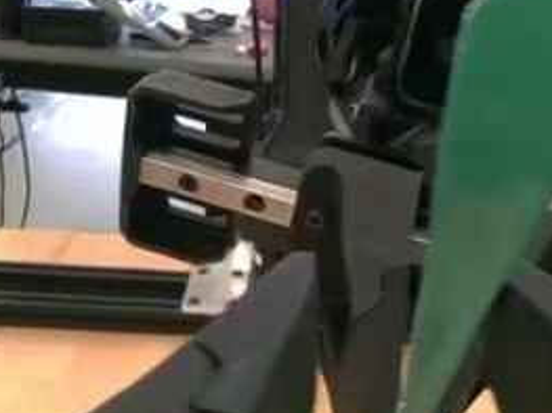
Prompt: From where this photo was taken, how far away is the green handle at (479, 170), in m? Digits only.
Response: 0.086

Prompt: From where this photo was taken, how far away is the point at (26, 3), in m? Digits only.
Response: 0.957

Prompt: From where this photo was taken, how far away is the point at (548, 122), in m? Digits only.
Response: 0.080

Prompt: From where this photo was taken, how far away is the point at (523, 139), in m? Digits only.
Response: 0.082

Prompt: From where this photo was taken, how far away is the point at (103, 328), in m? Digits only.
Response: 0.559

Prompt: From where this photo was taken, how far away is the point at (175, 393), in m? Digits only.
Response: 0.066

